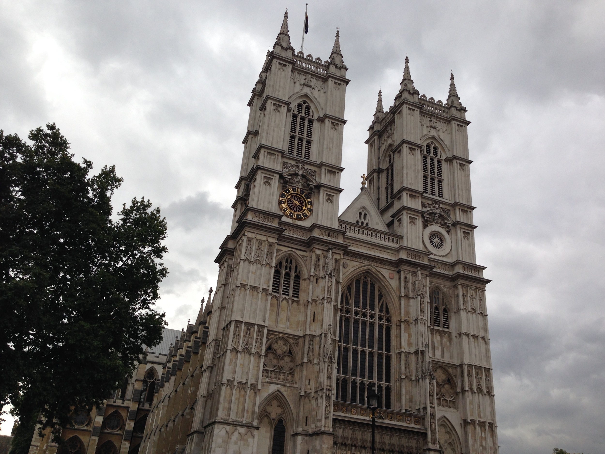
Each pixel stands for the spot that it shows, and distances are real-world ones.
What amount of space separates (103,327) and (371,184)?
27535 millimetres

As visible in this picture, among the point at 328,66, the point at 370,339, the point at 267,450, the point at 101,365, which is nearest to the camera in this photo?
the point at 101,365

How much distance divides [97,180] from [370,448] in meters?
18.9

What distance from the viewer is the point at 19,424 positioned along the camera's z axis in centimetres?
2056

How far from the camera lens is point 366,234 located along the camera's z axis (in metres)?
35.2

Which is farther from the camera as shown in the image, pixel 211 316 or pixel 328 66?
pixel 328 66

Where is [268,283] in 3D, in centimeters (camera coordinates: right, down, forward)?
(-200, 329, 3041)

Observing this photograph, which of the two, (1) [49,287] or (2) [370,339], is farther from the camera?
(2) [370,339]

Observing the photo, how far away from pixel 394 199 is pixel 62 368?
25660 millimetres

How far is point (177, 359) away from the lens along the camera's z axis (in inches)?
1823

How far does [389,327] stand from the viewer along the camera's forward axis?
33281mm

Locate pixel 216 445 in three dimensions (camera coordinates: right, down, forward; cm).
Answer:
(-422, 1067, 2553)

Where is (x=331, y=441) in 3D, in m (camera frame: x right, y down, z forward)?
(1.47, 10.89, 26.47)

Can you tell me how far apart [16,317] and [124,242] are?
5.61 meters

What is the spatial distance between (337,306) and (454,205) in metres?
13.3

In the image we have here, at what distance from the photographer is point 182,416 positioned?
1302 inches

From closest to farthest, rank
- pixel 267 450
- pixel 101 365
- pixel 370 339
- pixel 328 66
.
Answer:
pixel 101 365 → pixel 267 450 → pixel 370 339 → pixel 328 66

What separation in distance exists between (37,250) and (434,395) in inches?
866

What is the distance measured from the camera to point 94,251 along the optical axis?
22312 mm

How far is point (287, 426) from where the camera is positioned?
92.1ft

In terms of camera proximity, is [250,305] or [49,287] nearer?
[49,287]

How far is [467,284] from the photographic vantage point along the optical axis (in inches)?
1401

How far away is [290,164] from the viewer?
3566cm
